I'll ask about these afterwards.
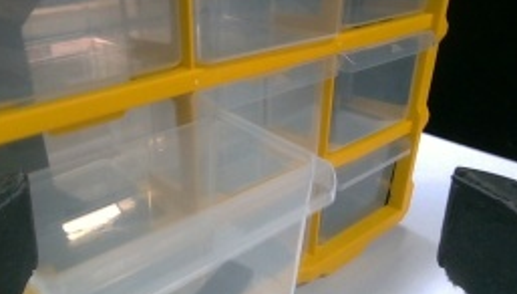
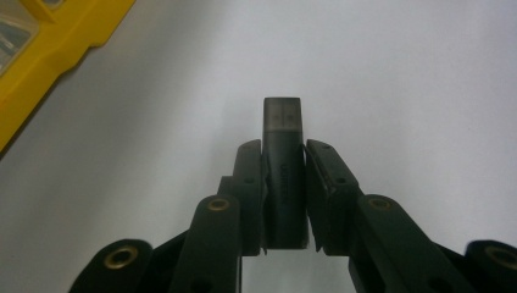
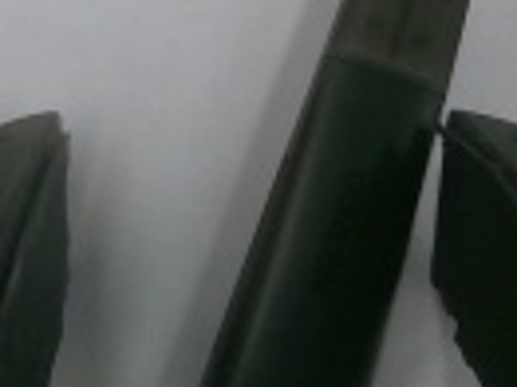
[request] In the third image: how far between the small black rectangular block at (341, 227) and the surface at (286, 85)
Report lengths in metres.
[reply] The distance is about 0.023 m.
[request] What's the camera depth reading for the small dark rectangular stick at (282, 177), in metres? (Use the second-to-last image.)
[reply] I'd estimate 0.089 m.
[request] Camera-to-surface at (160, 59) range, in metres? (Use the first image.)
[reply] Approximately 0.222 m.
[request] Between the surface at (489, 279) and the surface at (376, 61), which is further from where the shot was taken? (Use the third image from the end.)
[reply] The surface at (376, 61).
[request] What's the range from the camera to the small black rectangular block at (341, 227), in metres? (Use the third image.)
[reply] 0.106 m.
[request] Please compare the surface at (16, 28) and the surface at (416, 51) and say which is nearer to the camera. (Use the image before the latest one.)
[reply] The surface at (16, 28) is nearer.
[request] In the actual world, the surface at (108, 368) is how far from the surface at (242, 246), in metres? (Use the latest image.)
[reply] Approximately 0.023 m.
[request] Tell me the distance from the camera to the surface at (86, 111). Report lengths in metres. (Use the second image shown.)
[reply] 0.152 m.
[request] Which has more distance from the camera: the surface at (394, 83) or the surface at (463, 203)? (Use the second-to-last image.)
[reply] The surface at (394, 83) is the farther one.
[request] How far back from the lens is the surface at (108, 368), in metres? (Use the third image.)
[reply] Depth: 0.106 m.
